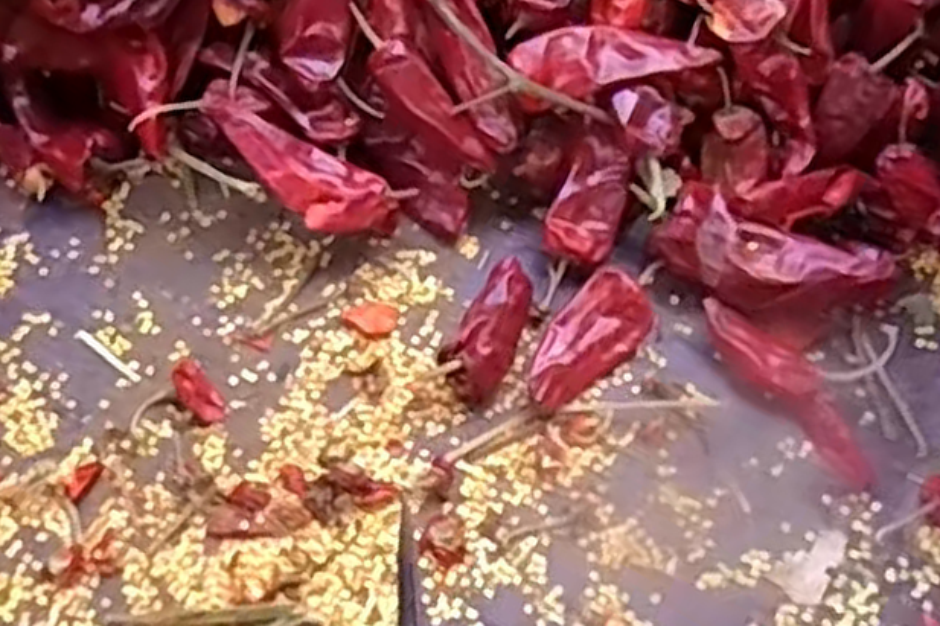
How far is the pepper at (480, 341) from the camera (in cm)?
46.0
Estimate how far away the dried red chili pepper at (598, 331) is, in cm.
46.2
